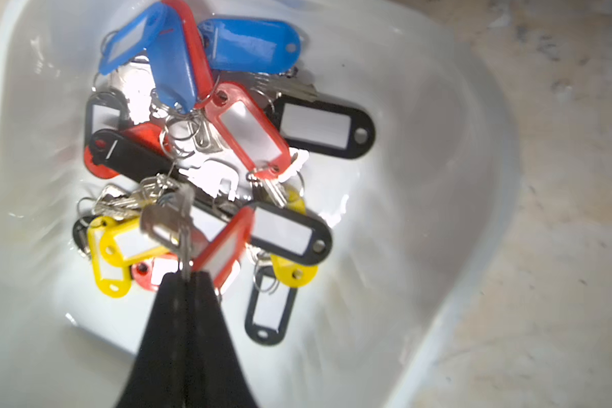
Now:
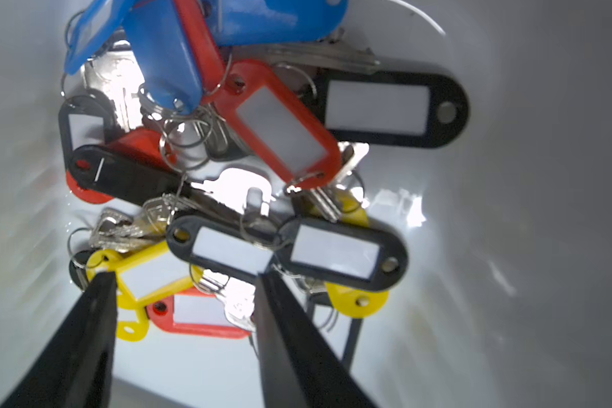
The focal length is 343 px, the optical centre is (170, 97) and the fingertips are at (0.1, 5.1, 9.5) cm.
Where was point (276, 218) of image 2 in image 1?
[239, 202]
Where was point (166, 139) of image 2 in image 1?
[165, 132]
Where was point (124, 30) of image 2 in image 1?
[146, 49]
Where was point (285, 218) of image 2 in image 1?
[245, 202]
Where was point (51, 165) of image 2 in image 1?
[72, 143]
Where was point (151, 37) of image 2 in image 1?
[165, 57]
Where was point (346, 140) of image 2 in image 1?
[294, 147]
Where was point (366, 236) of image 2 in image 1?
[303, 221]
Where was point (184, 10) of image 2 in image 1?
[190, 41]
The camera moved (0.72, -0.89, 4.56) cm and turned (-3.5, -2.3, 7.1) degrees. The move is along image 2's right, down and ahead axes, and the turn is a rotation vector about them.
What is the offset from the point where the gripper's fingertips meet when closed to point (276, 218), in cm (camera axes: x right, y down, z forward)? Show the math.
Match in image 1: (239, 202)
Lens distortion: small
Without the rotation = (239, 202) rotated by (3.5, 2.3, -7.1) degrees = (263, 170)
Parallax in y = 170 - 218 = -48 px
Pixels from centre = 170 - 97 = 73 px
Depth = (focal length × move down - pixels from centre × move ahead) / parallax = (343 × (-0.89) - 73 × 4.56) / (-48) = (-305.27 - 332.88) / (-48) = -638.15 / (-48) = 13.3 cm
Right of the camera ≈ 4.1 cm
Down from the camera ≈ 4.4 cm
Offset = (right, down, depth) - fingertips = (4.1, 4.4, 13.3) - (0.1, 5.1, 9.5) = (4.0, -0.7, 3.8) cm
If I closed now, would that point be between the fingertips? no
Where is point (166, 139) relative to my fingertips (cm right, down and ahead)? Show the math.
Match in image 1: (165, 132)
Lens distortion: small
Without the rotation = (165, 132) rotated by (3.5, 2.3, -7.1) degrees = (182, 110)
Parallax in y = 110 - 139 = -29 px
Pixels from centre = 110 - 97 = 13 px
Depth = (focal length × move down - pixels from centre × move ahead) / parallax = (343 × (-0.89) - 13 × 4.56) / (-29) = (-305.27 - 59.28) / (-29) = -364.55 / (-29) = 12.6 cm
Right of the camera ≈ -0.2 cm
Down from the camera ≈ 1.4 cm
Offset = (right, down, depth) - fingertips = (-0.2, 1.4, 12.6) - (0.1, 5.1, 9.5) = (-0.3, -3.7, 3.1) cm
If I closed now, would that point be between the fingertips? no
